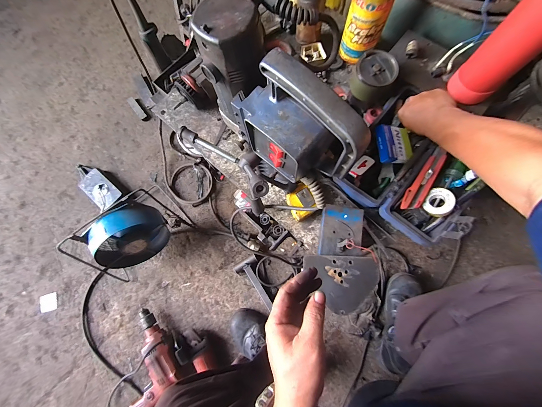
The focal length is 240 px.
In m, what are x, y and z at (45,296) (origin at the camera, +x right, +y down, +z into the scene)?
(-0.786, 0.325, 0.825)

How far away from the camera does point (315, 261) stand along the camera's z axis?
0.46 meters

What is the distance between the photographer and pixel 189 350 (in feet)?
2.29

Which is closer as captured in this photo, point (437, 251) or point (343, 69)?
point (343, 69)

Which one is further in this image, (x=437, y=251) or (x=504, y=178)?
(x=437, y=251)

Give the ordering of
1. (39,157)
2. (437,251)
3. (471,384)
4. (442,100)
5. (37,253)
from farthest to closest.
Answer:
1. (39,157)
2. (37,253)
3. (437,251)
4. (442,100)
5. (471,384)

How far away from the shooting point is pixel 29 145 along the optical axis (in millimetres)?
979

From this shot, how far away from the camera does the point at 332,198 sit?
0.55 m

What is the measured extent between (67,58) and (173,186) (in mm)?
826

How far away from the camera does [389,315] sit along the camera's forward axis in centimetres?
71.4

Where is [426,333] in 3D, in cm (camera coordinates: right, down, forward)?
(33.3, 27.9, 50.8)

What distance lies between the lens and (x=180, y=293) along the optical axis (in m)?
0.81

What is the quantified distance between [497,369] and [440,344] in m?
0.09

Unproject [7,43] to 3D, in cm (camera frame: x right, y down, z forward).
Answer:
(-122.4, -73.9, 109.7)

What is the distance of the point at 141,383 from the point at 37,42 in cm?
151.4

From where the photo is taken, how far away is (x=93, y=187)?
0.87m

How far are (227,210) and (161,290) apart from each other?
356 mm

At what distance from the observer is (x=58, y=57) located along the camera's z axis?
1078mm

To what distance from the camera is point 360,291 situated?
43.9cm

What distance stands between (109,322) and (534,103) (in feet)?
4.47

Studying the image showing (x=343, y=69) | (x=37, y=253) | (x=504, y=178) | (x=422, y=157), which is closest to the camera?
(x=504, y=178)

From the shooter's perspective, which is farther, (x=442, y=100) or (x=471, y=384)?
(x=442, y=100)

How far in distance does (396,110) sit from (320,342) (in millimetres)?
515
